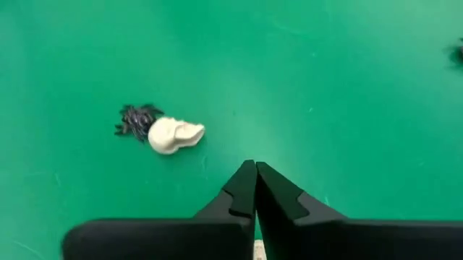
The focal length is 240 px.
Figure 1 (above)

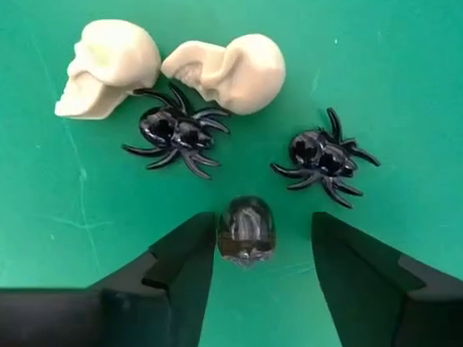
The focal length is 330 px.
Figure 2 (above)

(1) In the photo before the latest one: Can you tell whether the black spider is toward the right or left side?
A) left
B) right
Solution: A) left
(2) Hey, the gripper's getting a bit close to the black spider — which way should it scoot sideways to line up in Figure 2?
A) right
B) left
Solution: A) right
